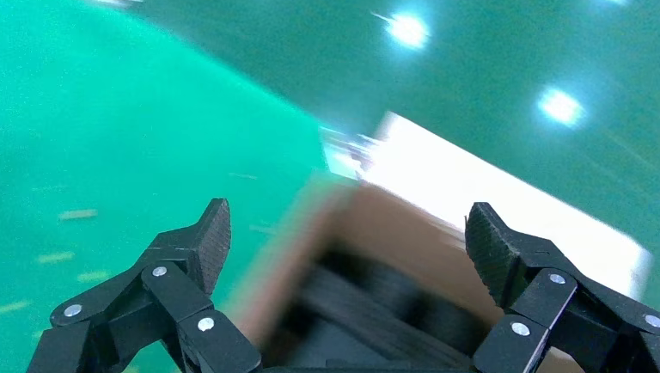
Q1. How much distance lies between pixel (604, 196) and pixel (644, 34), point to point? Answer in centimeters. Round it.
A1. Around 29 cm

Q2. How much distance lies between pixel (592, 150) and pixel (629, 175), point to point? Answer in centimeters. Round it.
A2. Around 6 cm

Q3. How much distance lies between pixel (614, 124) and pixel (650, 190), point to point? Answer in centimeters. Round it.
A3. Around 10 cm

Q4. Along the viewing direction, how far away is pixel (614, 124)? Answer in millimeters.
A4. Around 528 mm

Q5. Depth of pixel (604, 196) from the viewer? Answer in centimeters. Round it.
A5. Around 49 cm

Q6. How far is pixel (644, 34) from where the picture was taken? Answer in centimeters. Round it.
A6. Around 58 cm

